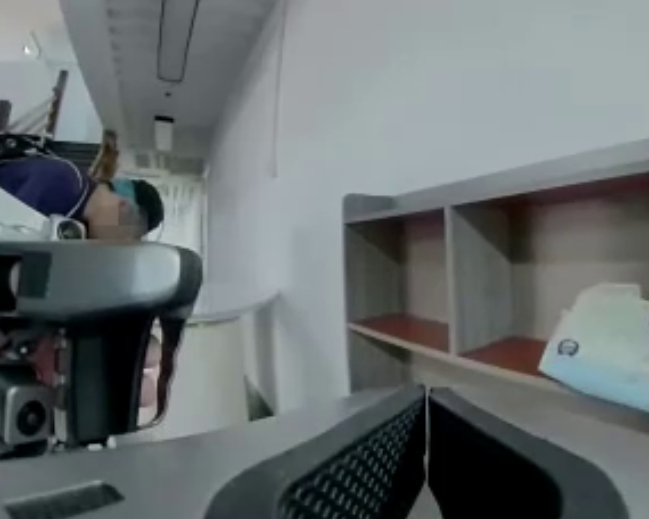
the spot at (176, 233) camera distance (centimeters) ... 447.8
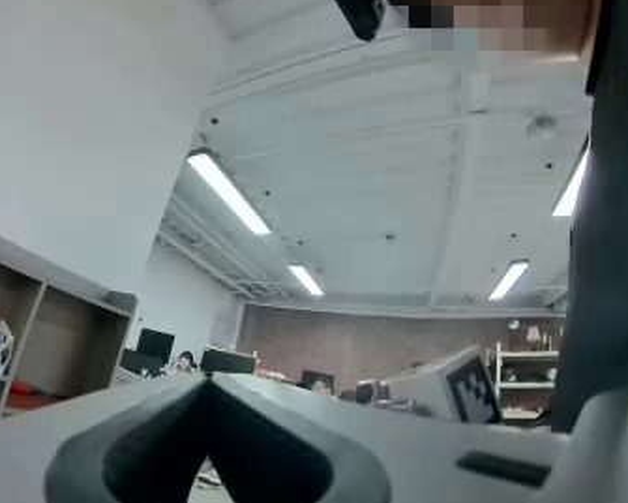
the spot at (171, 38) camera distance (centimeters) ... 92.7
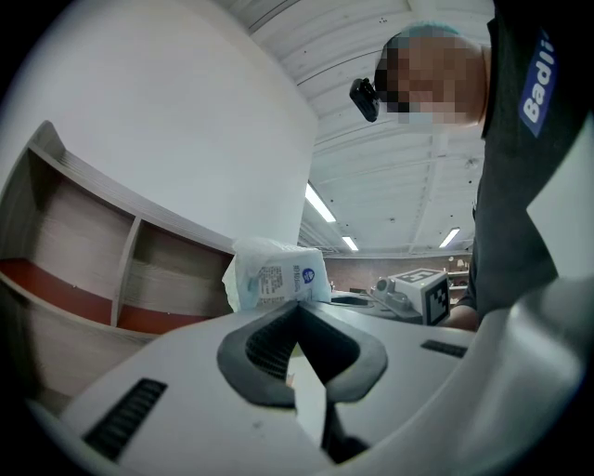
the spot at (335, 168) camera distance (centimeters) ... 207.1
